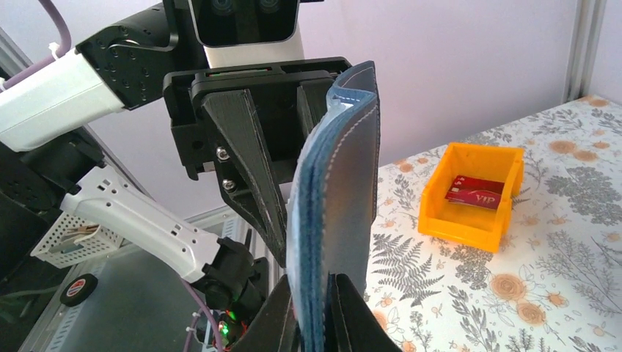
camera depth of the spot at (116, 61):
235 millimeters
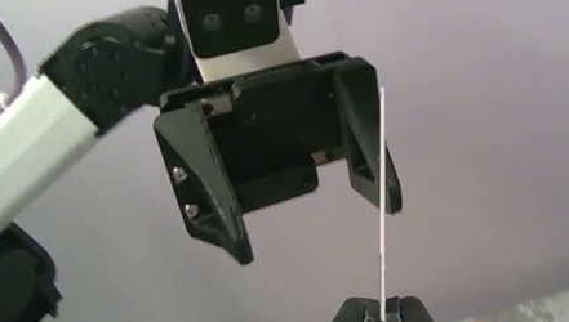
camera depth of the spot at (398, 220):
838 millimeters
